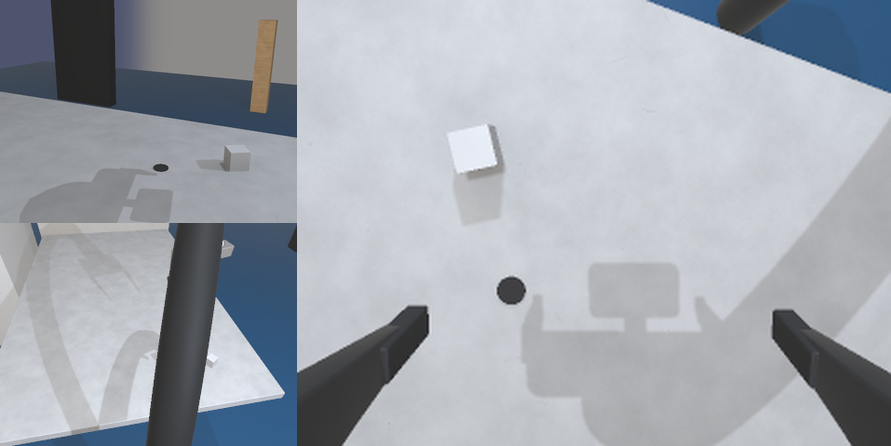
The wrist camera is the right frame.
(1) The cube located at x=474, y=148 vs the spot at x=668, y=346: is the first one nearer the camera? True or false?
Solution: True
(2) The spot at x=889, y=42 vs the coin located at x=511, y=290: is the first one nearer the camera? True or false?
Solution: False
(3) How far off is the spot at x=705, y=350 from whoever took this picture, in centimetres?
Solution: 42.2 cm
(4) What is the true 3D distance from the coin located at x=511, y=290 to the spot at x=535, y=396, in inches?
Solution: 3.7 in
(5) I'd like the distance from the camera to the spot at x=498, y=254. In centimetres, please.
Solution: 40.9 cm
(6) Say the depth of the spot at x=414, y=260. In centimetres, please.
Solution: 40.9 cm
